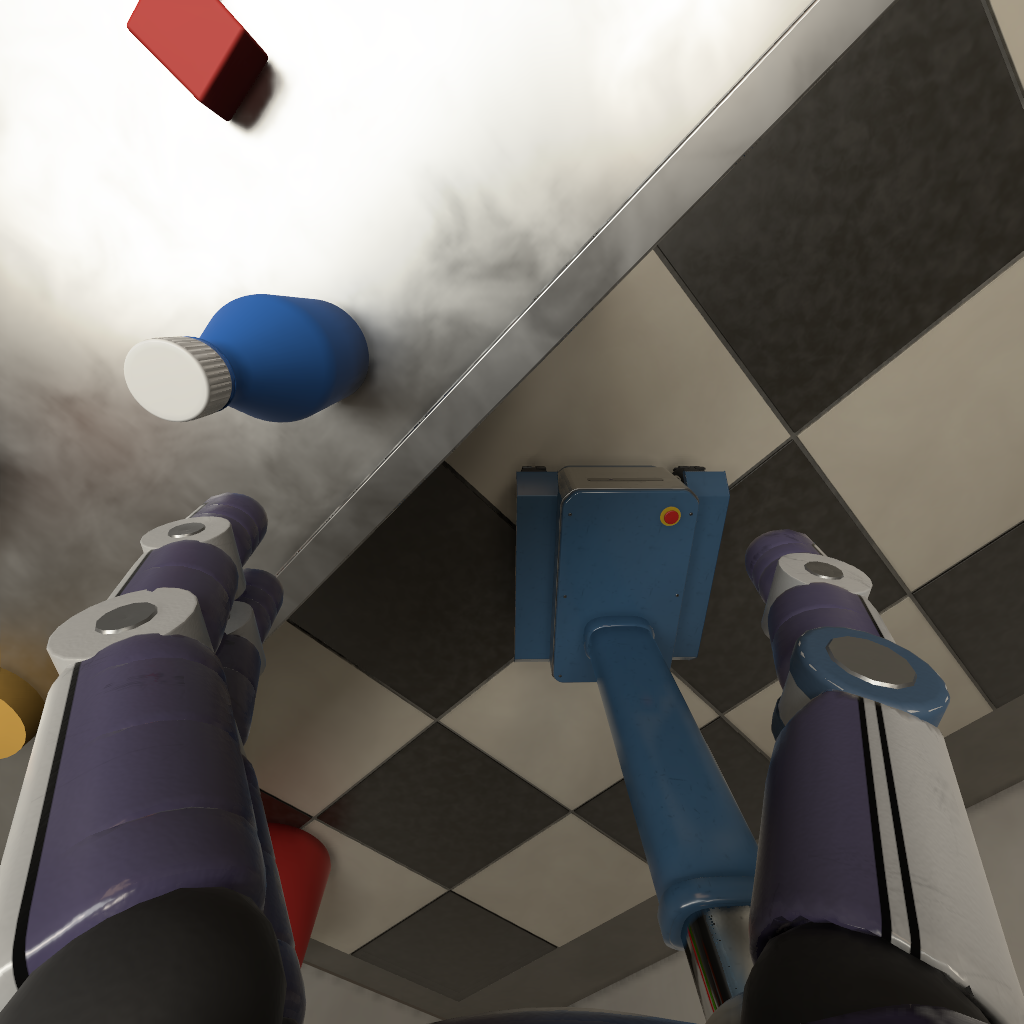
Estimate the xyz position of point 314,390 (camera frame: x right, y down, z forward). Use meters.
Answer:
(-0.103, -0.064, 0.236)

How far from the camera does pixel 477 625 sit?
1.469 m

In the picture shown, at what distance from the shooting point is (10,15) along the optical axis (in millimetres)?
240

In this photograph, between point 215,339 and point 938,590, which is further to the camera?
point 938,590

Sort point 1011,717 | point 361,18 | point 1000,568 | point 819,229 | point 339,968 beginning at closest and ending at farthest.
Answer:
point 361,18 < point 819,229 < point 1000,568 < point 1011,717 < point 339,968

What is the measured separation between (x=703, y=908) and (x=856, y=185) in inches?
56.21

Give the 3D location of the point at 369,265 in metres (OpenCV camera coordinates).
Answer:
(-0.092, -0.160, 0.292)

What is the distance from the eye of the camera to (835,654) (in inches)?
2.95

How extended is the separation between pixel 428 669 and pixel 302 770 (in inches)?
27.55

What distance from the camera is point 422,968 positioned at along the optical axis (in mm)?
2303

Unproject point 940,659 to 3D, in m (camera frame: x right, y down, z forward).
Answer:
(1.508, 0.519, 1.585)

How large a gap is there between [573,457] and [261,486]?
98.4cm

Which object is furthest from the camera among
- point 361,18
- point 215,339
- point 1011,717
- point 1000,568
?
point 1011,717

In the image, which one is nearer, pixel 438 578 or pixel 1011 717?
pixel 438 578

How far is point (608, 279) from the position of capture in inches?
10.71

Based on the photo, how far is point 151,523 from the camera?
0.358 metres

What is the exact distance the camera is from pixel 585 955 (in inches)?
91.16

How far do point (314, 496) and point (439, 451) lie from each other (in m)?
0.117

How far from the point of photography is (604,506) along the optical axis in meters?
1.026

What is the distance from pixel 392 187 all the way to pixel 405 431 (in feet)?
0.495

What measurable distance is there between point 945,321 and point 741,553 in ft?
2.514

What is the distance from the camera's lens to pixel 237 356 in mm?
191

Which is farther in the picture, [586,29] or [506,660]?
[506,660]
